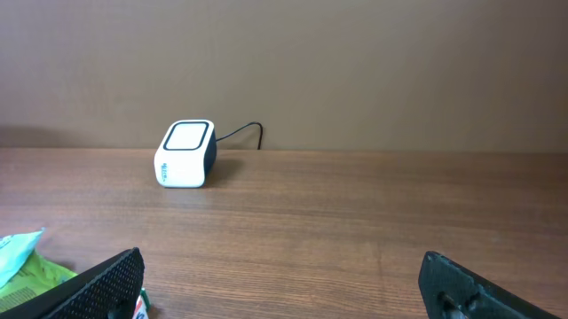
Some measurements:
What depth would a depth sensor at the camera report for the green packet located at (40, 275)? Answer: By my estimate, the green packet located at (40, 275) is 306 mm from the camera.
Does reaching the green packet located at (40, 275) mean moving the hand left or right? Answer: Relative to the gripper, the green packet located at (40, 275) is on the left.
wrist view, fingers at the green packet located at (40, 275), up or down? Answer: For the jaws to point directly at the green packet located at (40, 275), the camera frame direction is down.
